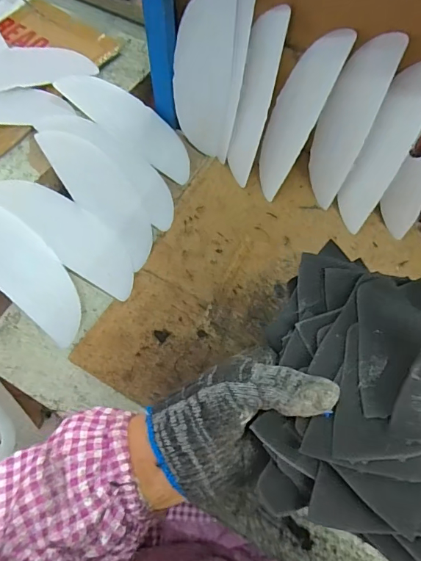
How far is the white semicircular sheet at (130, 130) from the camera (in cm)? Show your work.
Edge pixels: (58, 79), (189, 178)
Actual span ≈ 21.1 cm
Span in pixels = sqrt((189 - 58)^2 + (178 - 79)^2) = 164 px
Focal length ≈ 430 px
Distance = focal length * actual span / span in pixels = 430 * 21.1 / 164 = 55.3 cm
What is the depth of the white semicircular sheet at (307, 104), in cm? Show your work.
Edge pixels: (347, 29), (263, 196)
Actual span ≈ 21.5 cm
Span in pixels = sqrt((347 - 263)^2 + (196 - 29)^2) = 187 px
Distance = focal length * actual span / span in pixels = 430 * 21.5 / 187 = 49.4 cm
